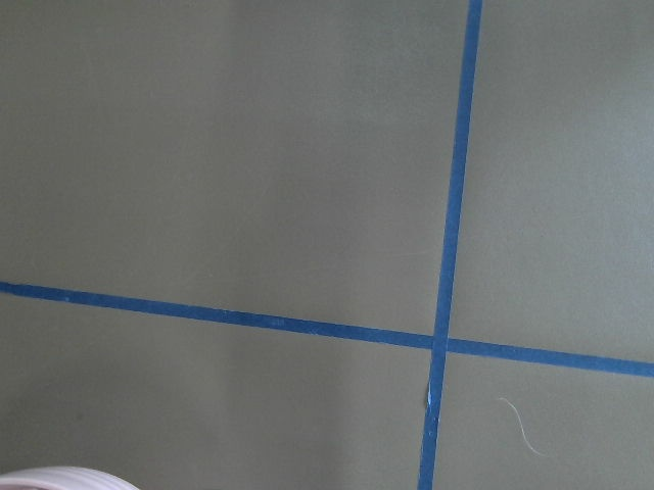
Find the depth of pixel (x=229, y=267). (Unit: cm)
About 35.9 centimeters.
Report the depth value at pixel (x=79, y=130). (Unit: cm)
About 37.9 centimeters.
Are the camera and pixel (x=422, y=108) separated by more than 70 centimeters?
No.
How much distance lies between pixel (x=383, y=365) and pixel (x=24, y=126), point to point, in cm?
About 34.4 centimeters.
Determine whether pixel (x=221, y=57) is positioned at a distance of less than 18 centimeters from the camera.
No.
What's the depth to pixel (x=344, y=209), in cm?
About 35.6 centimeters.
